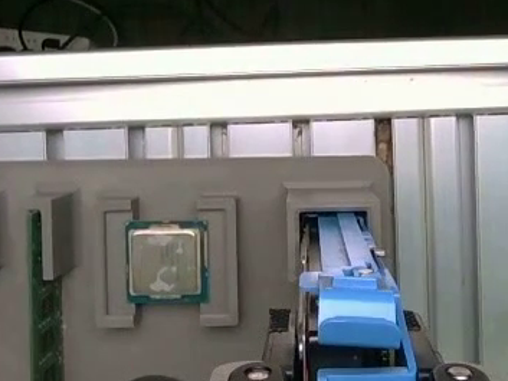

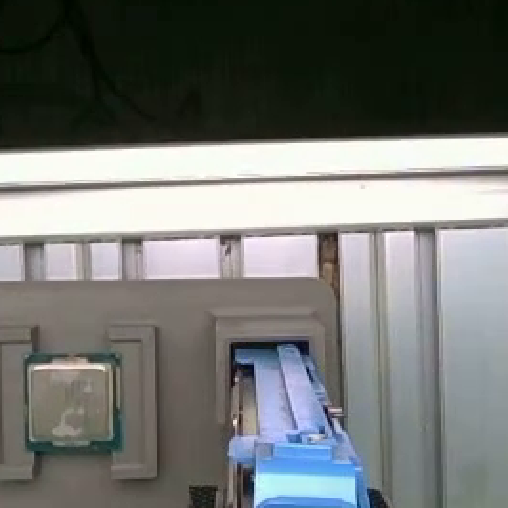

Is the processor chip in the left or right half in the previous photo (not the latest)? Left.
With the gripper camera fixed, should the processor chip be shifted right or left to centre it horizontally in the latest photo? Right.
